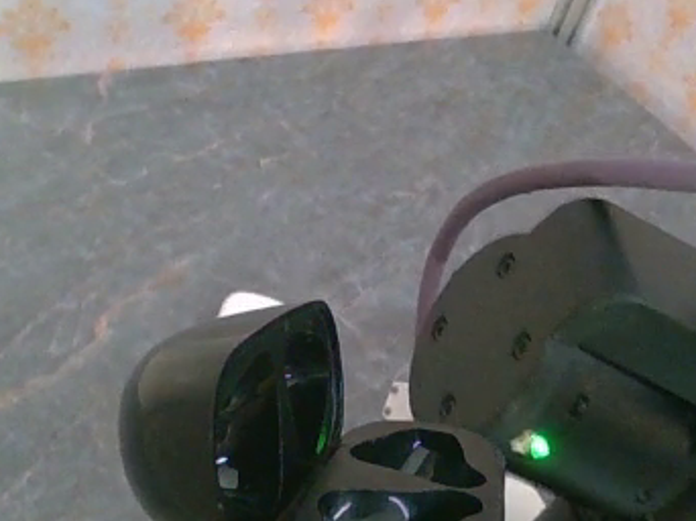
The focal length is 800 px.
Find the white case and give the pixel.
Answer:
(251, 306)

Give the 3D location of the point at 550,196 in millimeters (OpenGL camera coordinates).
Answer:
(182, 57, -721)

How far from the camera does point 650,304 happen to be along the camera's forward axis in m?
0.17

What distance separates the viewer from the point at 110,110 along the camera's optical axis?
664 millimetres

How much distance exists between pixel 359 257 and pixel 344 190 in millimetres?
81

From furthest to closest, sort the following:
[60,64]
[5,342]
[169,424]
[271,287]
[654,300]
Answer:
1. [60,64]
2. [271,287]
3. [5,342]
4. [654,300]
5. [169,424]

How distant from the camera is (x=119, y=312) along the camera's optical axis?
51.0cm

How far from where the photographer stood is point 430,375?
0.21 m

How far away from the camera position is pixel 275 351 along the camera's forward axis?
8.3 cm

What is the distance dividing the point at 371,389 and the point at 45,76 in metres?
0.40

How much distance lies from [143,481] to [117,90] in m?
0.67

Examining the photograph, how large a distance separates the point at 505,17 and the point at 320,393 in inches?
36.84

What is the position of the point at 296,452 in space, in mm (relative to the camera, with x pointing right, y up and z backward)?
(-5, -20, -83)

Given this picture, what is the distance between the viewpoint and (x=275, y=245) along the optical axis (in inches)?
23.30

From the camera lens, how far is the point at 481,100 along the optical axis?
819 millimetres

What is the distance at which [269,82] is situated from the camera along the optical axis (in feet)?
2.47

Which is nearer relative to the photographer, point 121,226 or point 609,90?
point 121,226

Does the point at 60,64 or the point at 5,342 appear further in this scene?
the point at 60,64
